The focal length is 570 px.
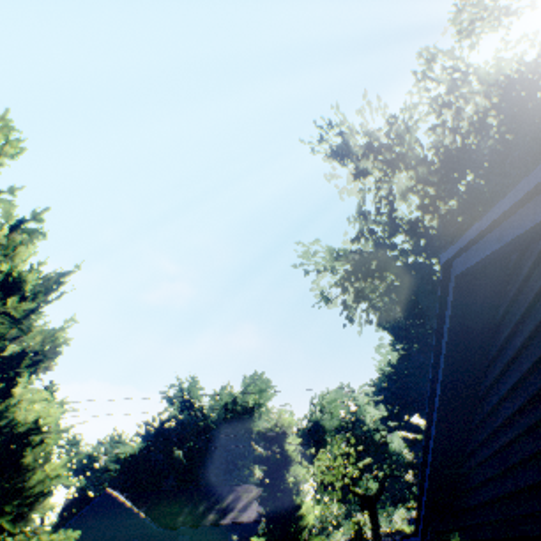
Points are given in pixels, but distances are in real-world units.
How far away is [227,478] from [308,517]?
22846mm

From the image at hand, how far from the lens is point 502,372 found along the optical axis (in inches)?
211

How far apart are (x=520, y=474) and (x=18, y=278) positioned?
12287 millimetres

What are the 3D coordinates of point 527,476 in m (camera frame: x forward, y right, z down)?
(4.73, 2.36, 1.88)

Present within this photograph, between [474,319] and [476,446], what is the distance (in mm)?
2179

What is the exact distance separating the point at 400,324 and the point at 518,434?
18.0m

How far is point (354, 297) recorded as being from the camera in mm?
23451

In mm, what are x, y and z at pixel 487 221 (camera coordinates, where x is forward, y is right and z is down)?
(3479, 1354, -283)

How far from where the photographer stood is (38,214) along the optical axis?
40.8 ft

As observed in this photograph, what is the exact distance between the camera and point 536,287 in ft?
14.2

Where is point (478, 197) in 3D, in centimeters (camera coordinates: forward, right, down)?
(2176, 806, -268)

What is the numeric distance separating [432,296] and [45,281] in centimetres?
1421

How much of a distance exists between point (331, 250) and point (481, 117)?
8.02 m

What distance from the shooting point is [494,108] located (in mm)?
23191

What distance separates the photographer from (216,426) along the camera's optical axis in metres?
77.4

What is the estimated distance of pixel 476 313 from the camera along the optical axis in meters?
5.42

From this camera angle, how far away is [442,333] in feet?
18.4

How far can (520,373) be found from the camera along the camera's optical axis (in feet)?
15.8
